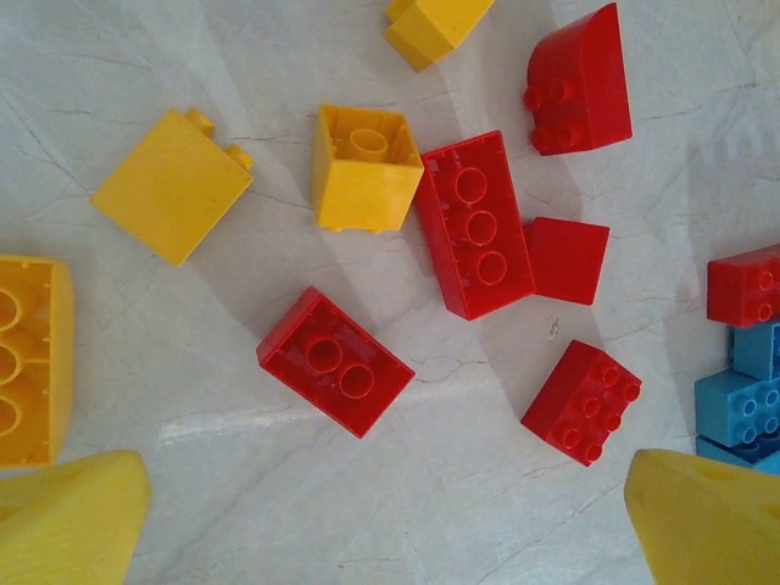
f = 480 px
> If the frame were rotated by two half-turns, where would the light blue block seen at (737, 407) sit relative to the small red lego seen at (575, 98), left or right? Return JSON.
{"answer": "right"}
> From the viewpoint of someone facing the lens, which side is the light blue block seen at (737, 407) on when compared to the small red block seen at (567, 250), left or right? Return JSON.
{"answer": "left"}
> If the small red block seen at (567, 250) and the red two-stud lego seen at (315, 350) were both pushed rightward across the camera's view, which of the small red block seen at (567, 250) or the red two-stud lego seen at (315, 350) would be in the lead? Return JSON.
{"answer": "the small red block"}
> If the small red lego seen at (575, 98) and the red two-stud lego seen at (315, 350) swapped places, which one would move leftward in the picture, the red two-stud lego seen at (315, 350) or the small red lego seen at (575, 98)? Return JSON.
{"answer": "the small red lego"}
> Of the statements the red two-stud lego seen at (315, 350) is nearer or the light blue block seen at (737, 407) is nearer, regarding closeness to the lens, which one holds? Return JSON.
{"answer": "the red two-stud lego is nearer"}
